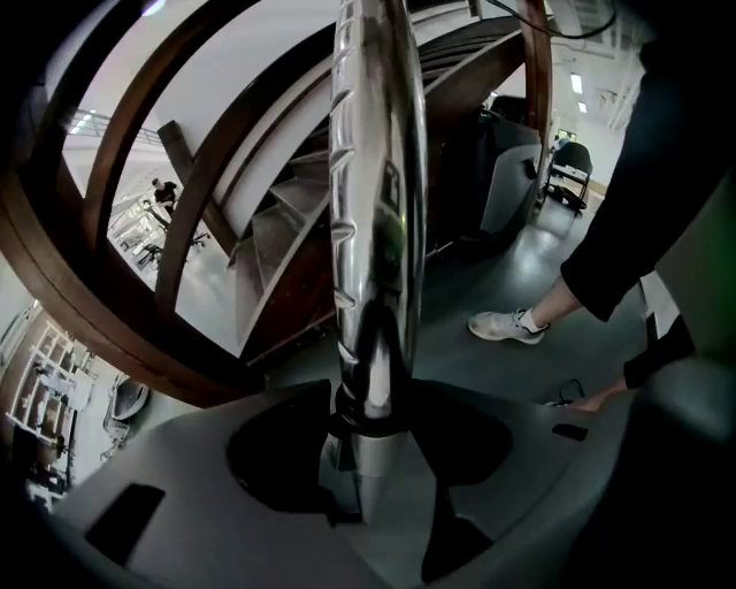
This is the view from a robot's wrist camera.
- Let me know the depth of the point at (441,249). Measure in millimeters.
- The point at (441,249) sits about 810 mm away.
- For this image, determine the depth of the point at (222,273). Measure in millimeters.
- Around 1334 mm.
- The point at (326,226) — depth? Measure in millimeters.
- Close to 465 mm.
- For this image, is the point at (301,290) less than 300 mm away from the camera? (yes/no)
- No.
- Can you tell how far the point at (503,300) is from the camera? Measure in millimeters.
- The depth is 663 mm.
